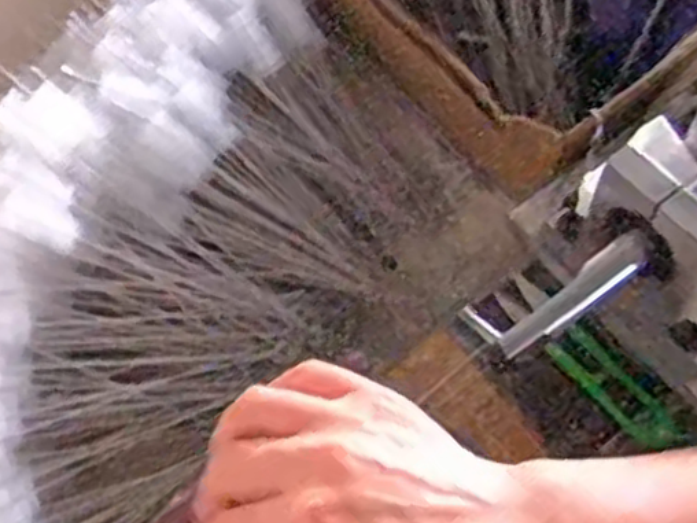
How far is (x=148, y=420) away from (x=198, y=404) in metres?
0.028

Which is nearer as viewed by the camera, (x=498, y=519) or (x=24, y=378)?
(x=498, y=519)

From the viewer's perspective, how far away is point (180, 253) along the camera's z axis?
514 millimetres

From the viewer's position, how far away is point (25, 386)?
463mm

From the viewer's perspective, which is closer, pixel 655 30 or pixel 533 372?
pixel 533 372

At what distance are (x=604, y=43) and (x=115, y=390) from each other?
374 mm

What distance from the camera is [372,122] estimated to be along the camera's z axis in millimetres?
612

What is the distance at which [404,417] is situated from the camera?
0.349 metres

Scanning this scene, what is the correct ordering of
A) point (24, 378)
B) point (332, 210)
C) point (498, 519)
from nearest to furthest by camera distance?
point (498, 519) → point (24, 378) → point (332, 210)

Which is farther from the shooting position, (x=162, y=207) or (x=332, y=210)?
(x=332, y=210)

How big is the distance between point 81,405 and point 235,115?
0.600 feet

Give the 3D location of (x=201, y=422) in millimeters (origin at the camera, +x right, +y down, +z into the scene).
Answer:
(-81, 87, 515)

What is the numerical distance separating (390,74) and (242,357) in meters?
0.224

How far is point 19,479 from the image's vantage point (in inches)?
18.40

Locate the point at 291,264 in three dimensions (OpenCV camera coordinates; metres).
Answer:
(-0.034, 0.001, 0.552)

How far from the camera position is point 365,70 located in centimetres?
62.9

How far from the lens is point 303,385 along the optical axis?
0.362 meters

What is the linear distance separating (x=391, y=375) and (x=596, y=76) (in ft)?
0.800

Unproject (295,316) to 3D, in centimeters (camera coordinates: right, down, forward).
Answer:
(-3.1, 3.2, 55.2)

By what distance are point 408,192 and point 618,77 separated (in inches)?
5.95

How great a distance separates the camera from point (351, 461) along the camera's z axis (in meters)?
0.322

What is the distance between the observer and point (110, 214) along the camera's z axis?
1.620ft

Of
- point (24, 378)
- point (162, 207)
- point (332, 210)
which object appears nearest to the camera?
point (24, 378)
